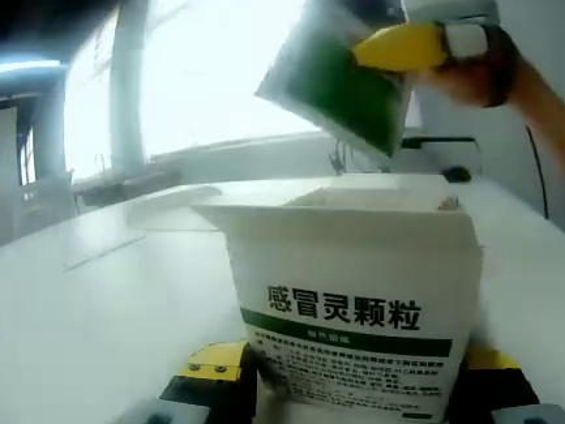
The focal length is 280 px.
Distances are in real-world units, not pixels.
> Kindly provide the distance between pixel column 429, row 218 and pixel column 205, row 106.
232.5 cm.
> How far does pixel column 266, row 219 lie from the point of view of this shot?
8.5 cm.
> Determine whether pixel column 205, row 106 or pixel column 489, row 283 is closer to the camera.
Pixel column 489, row 283.
